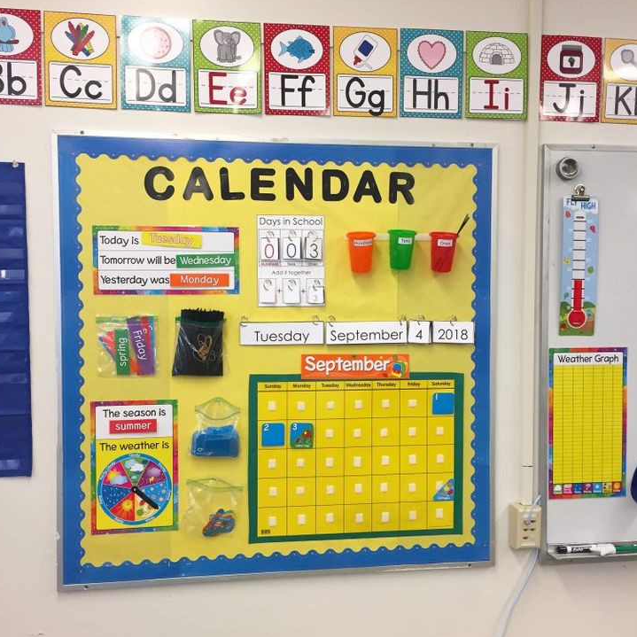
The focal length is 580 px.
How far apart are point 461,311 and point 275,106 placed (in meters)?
0.69

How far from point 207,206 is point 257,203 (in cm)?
12

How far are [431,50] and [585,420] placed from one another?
3.37 ft

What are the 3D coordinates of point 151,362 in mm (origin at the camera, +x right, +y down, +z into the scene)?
(-404, 107, 1393)

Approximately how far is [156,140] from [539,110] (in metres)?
0.96

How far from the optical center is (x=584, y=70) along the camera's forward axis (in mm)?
1486

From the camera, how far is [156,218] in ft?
4.54

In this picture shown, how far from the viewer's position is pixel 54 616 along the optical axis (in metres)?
1.40

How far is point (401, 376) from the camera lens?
4.80 ft

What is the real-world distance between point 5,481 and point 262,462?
618mm

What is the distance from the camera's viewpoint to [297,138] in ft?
4.65

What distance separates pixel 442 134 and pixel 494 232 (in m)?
0.28

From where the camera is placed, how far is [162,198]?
4.54 ft

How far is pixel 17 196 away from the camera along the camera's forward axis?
1358 millimetres

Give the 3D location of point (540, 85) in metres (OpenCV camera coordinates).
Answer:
(0.57, -0.60, 1.48)

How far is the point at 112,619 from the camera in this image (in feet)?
4.64

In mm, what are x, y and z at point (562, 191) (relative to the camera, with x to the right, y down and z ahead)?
(625, -325, 1481)

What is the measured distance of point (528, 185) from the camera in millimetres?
1473
